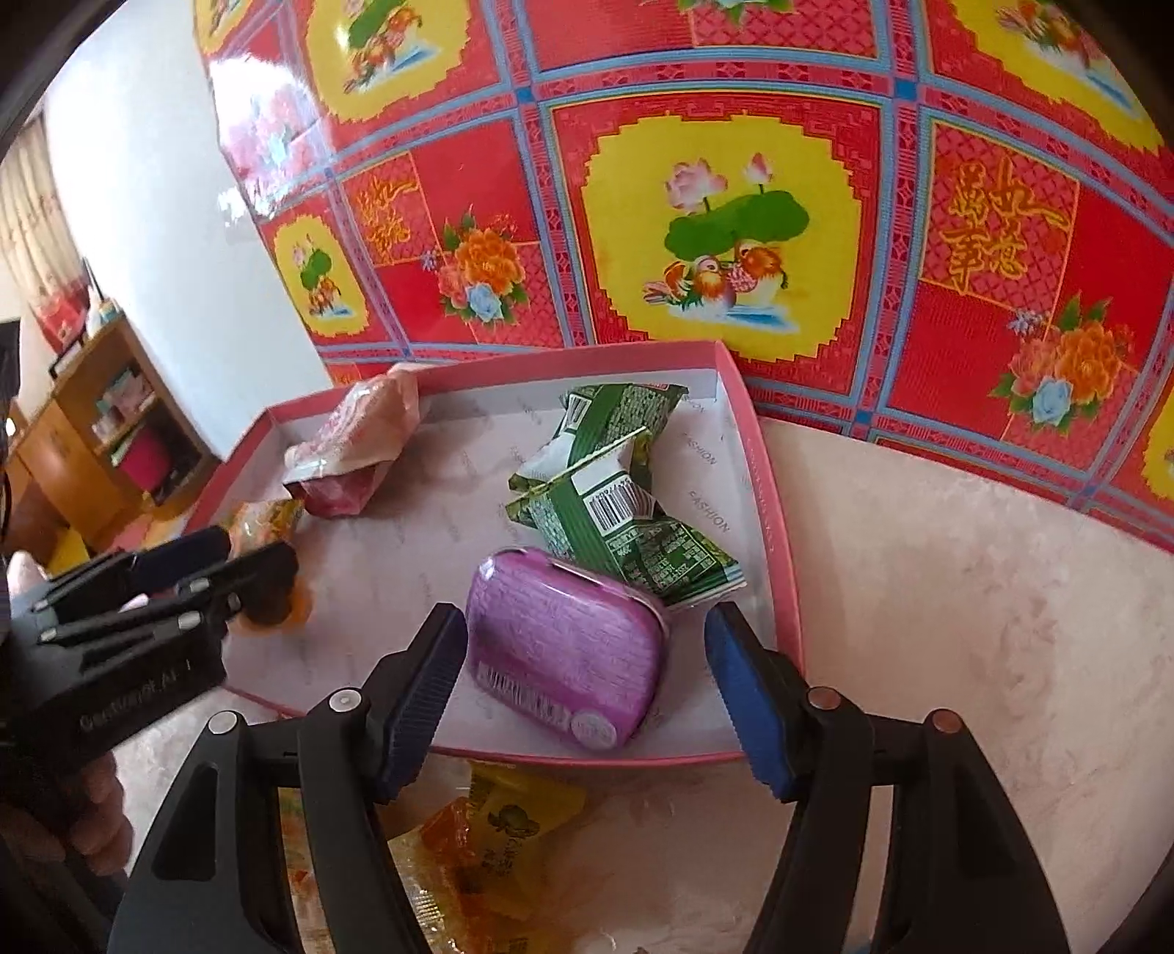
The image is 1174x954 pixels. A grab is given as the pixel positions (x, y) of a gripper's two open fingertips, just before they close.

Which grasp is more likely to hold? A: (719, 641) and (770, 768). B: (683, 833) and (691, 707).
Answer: B

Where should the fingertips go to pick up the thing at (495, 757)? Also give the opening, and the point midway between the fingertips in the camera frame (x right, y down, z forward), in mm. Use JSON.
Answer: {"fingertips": [[583, 815], [587, 731]], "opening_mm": 25, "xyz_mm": [-1, 77, 107]}

